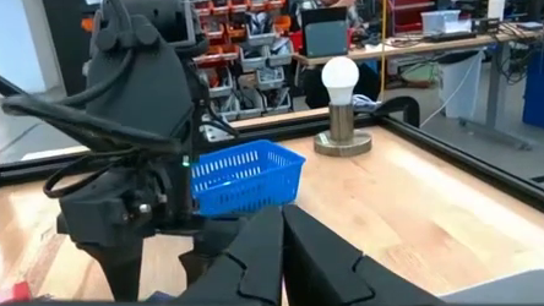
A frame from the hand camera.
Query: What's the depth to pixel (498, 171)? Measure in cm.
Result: roughly 52.8 cm
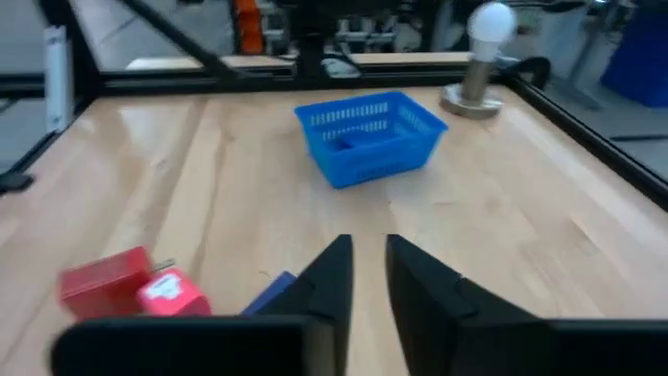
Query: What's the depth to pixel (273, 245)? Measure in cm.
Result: roughly 32.1 cm
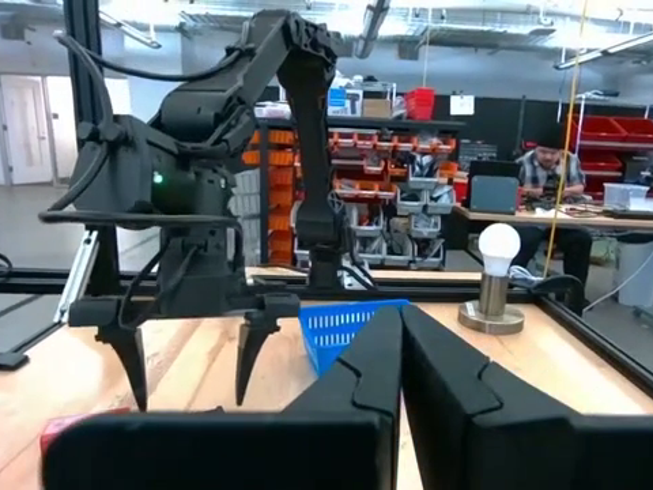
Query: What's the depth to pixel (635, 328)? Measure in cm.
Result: roughly 247.2 cm
